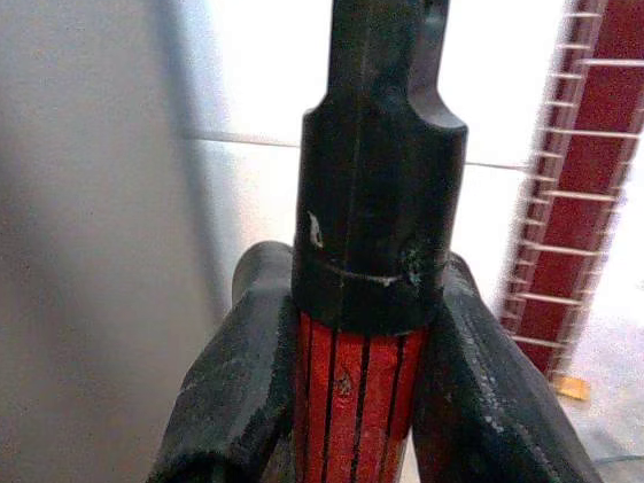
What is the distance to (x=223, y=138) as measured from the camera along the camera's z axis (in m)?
0.449

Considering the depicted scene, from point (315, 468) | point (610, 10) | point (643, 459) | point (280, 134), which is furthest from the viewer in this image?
point (643, 459)

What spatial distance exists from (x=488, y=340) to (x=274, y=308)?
3.2cm

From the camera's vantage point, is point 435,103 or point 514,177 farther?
point 514,177

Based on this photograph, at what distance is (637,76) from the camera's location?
32.8 centimetres

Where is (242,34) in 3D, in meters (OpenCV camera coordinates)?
(-0.068, -0.176, 0.397)

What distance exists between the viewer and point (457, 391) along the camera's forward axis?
0.061 meters

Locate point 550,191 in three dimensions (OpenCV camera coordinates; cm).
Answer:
(18.9, -4.2, 38.4)

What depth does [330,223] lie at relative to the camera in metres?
0.063

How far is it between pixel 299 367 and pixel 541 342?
0.436 meters

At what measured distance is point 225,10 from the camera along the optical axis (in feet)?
1.282

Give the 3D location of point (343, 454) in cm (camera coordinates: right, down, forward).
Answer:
(0.4, 3.7, 7.9)

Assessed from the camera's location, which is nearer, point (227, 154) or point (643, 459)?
point (227, 154)

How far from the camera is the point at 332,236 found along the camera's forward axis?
0.063 meters

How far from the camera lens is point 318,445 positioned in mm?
80

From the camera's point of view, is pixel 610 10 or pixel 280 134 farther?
pixel 280 134

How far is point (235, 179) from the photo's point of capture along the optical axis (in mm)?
467

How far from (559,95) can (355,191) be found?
35.7 centimetres

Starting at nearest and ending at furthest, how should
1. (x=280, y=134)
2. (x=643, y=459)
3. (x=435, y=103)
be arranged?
(x=435, y=103) → (x=280, y=134) → (x=643, y=459)

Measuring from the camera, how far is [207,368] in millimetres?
63

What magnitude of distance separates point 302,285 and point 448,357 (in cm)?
2.3

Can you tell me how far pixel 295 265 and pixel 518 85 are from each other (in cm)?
34.9
